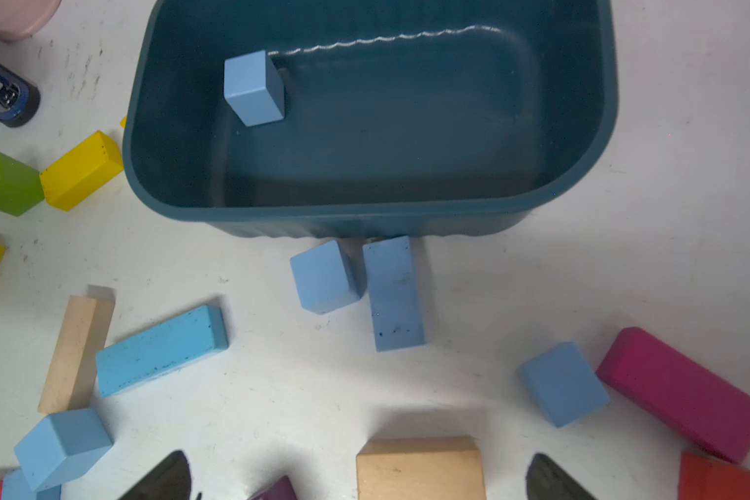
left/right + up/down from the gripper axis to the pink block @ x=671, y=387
Right: 5.8 inches / down: 0.9 inches

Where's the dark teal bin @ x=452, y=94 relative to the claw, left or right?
Right

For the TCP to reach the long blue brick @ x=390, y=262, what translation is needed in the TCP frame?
Right: 0.6 inches / up: 0.4 inches / forward: 4.6 inches

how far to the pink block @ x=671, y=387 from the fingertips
6.3 inches

